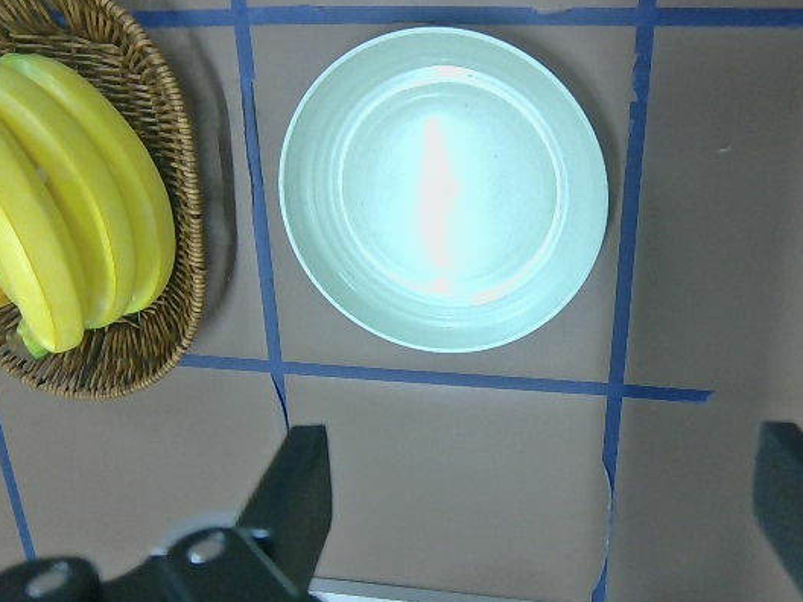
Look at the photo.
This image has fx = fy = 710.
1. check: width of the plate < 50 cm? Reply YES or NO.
YES
